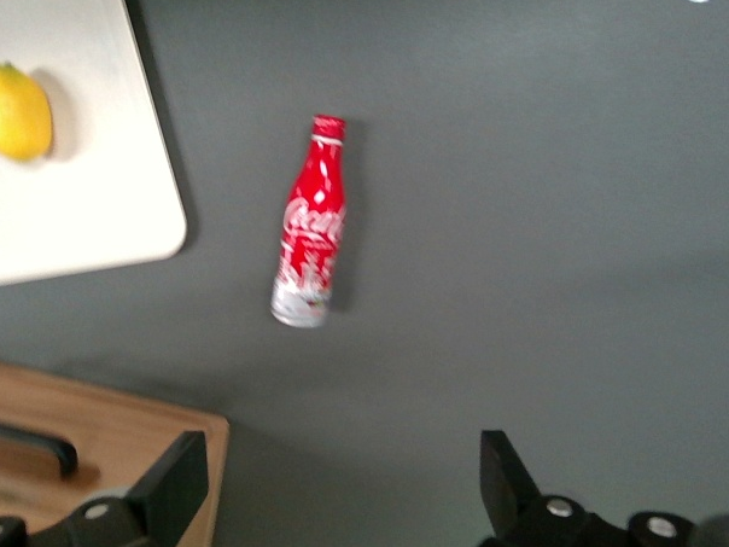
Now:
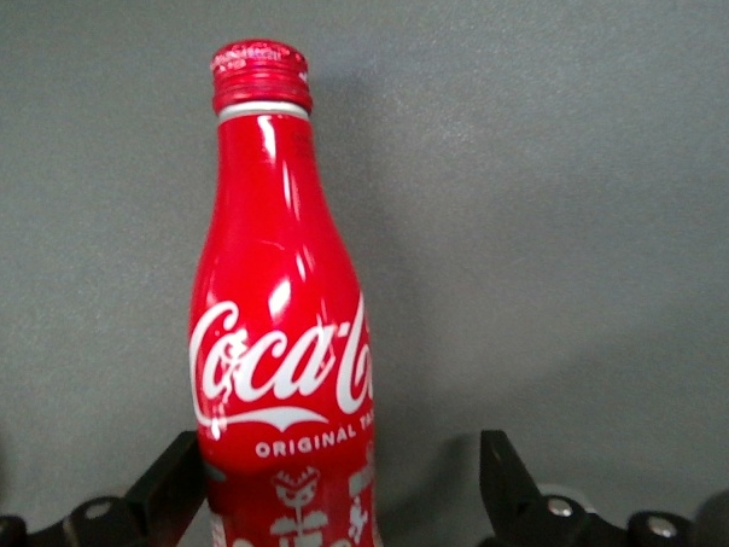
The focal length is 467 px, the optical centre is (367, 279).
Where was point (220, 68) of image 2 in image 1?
[315, 121]
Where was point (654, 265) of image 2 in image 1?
[451, 219]
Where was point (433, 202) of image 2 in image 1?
[379, 175]
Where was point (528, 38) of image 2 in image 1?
[430, 123]
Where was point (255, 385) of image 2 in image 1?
[306, 224]
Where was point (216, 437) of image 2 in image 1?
[290, 236]
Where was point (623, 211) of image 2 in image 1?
[446, 197]
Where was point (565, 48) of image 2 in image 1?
[443, 131]
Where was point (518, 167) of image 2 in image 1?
[413, 171]
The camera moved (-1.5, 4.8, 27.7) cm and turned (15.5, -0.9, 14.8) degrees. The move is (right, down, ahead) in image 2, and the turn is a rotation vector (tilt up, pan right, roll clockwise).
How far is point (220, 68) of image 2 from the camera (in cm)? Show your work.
Match in image 1: (315, 121)
Lens distortion: small
Without the rotation = (315, 121) rotated by (-15.5, 0.9, -14.8) degrees = (304, 268)
Shift in y = 268 - 68 = 200 px
Pixels from centre = 268 - 279 = -11 px
Depth = (focal length * move down - pixels from centre * move ahead) / shift = (467 * 4.8 - (-11) * 27.7) / 200 = (2241.6 - (-304.7)) / 200 = 2546.3 / 200 = 12.7 cm
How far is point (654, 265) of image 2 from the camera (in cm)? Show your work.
Match in image 1: (451, 219)
Lens distortion: small
Without the rotation = (451, 219) rotated by (-15.5, 0.9, -14.8) degrees = (456, 324)
Shift in x = 456 - 654 = -198 px
Pixels from centre = 456 - 367 = 89 px
Depth = (focal length * move right - pixels from centre * move ahead) / shift = (467 * (-1.5) - 89 * 27.7) / (-198) = (-700.5 - 2465.3) / (-198) = -3165.8 / (-198) = 16.0 cm
